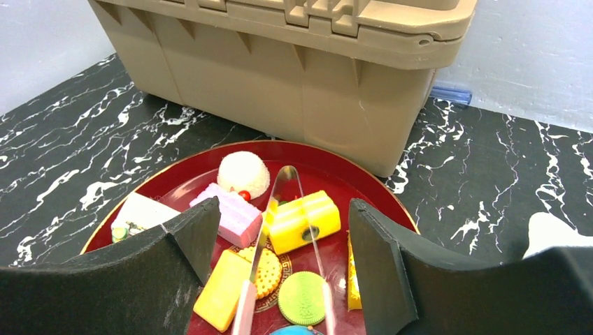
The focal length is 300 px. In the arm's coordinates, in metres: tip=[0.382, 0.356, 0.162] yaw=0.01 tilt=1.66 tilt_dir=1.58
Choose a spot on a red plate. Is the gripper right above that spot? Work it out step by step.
Red plate: pixel (330, 174)
Where the gripper would land: (295, 307)
Error right in the image ~ 0.040 m
Error up in the image ~ 0.148 m
Image right, in the arm's axes = (cos(yaw), sin(yaw)) = (cos(0.01), sin(0.01)) = (1.000, 0.010)
Image up, in the arm's axes = (-sin(yaw), cos(yaw)) = (-0.010, 1.000)
Move = error right * image right + error up * image up = 0.040 * (1.000, 0.010) + 0.148 * (-0.010, 1.000) = (0.039, 0.148) m
Target = tip + move = (0.382, 0.356) + (0.039, 0.148) = (0.421, 0.504) m
Length of the move = sqrt(0.039**2 + 0.148**2) = 0.153 m
Lined up (within 0.02 m)? 0.153 >= 0.02, so no
